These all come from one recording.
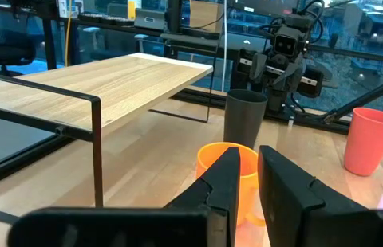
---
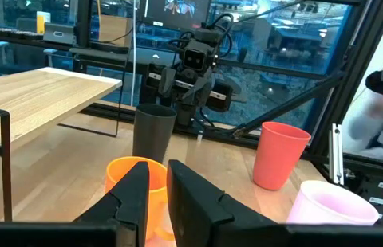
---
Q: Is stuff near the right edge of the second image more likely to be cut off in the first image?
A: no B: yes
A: B
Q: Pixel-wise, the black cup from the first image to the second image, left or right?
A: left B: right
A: A
